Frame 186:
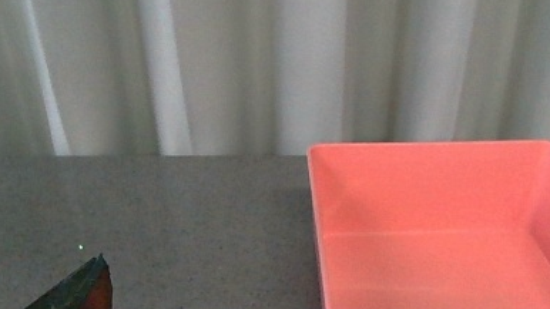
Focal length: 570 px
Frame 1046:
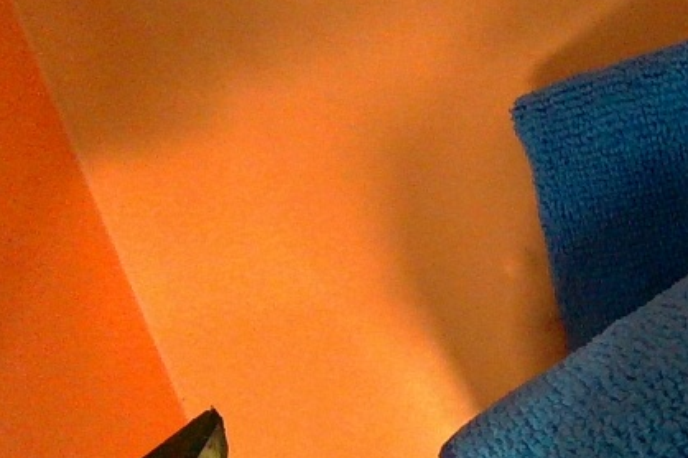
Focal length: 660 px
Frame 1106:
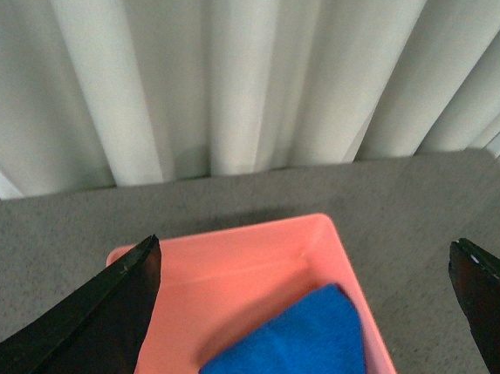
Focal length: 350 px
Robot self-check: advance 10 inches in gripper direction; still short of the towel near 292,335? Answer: no
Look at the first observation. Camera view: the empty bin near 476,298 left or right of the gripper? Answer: Looks like right.
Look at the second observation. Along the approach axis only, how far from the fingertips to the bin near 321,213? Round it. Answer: Close to 4 inches.
